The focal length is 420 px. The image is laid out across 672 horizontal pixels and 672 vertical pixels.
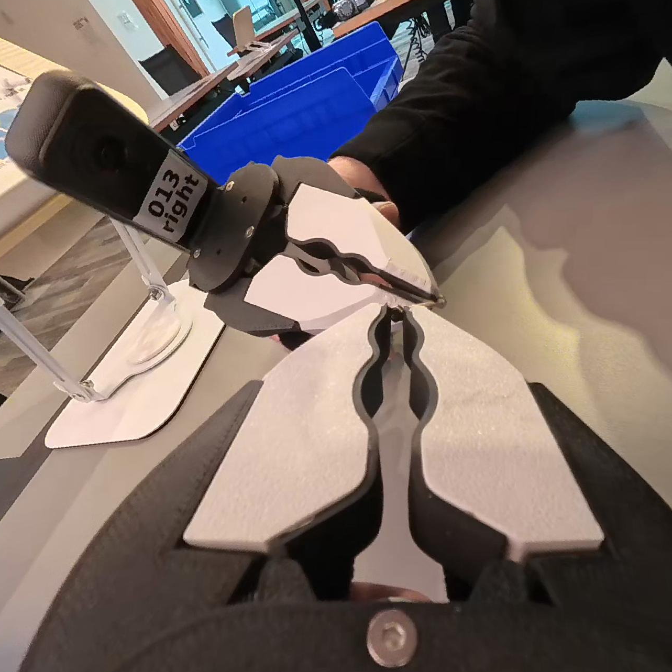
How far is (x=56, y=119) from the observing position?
0.591 feet

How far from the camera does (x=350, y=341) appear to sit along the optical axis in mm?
108

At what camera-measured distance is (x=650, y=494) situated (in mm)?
62

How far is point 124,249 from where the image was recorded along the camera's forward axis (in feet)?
13.222

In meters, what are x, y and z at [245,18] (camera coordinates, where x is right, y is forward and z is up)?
(-0.619, 3.327, 2.367)

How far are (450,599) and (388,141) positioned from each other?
0.296 m

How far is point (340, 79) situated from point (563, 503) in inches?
22.08

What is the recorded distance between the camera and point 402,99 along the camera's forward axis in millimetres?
335

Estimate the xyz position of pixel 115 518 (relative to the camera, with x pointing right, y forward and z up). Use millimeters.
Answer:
(-33, 71, -29)

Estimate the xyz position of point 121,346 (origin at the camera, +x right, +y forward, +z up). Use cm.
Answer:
(-22.5, 50.4, -1.2)

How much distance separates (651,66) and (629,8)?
7.2 cm

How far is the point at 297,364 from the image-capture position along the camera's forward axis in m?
0.102

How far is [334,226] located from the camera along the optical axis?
186 mm

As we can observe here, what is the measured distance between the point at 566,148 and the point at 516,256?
0.147 meters

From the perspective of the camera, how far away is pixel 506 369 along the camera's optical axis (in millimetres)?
92

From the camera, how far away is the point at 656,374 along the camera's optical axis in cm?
18.2
